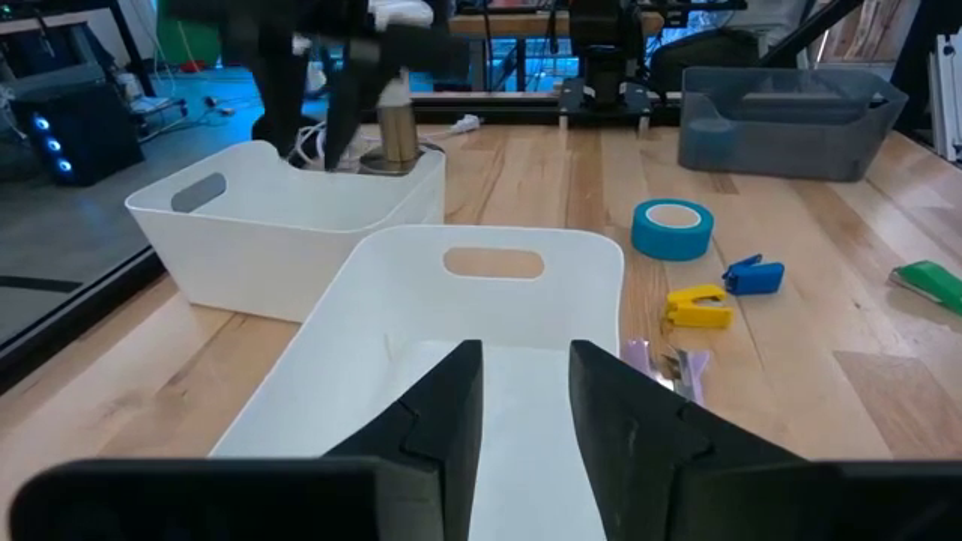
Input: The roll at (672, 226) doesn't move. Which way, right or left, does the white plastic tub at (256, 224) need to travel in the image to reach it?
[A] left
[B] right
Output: B
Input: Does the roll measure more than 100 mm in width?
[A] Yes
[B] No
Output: B
